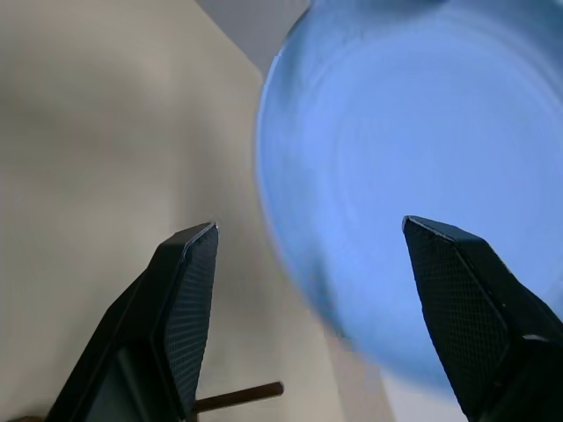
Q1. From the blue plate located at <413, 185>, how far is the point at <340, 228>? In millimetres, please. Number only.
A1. 41

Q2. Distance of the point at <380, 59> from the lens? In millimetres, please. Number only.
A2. 169

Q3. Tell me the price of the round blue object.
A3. Can't tell from the photo

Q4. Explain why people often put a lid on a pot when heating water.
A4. A lid traps heat, so the water boils faster and uses less energy.

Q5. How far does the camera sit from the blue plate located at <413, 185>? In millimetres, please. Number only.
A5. 160

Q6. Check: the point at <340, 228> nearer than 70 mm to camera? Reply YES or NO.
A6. NO

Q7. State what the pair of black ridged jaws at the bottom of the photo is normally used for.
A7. They are used for gripping and holding objects.

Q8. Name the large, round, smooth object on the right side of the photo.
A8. A light-blue plate

